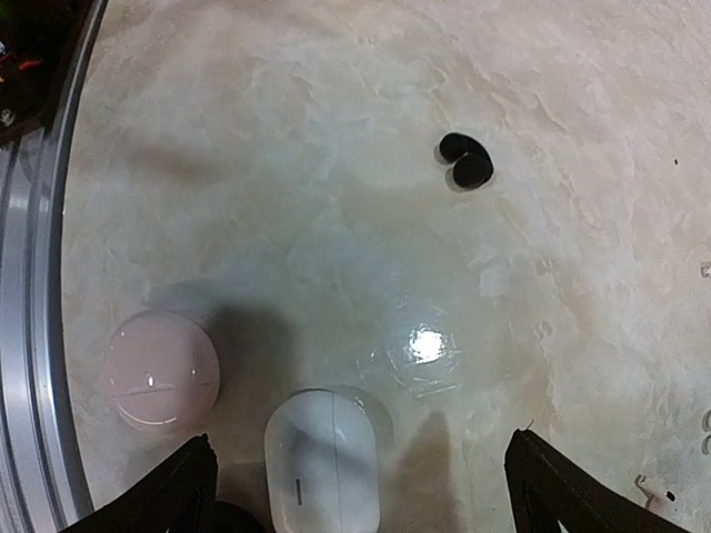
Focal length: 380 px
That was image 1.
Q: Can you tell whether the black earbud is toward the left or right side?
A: right
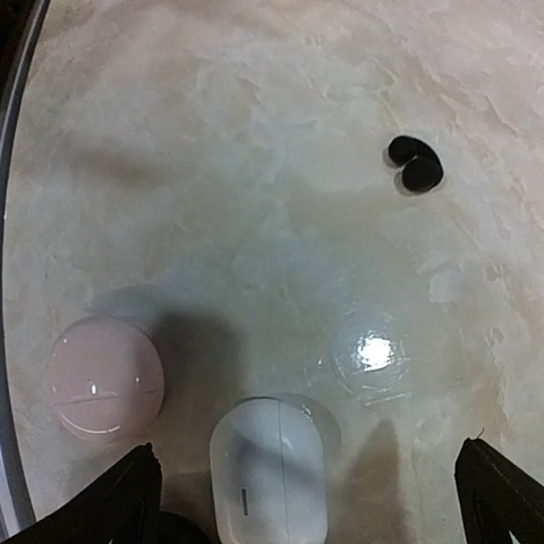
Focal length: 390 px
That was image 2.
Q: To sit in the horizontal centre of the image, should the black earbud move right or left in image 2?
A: left
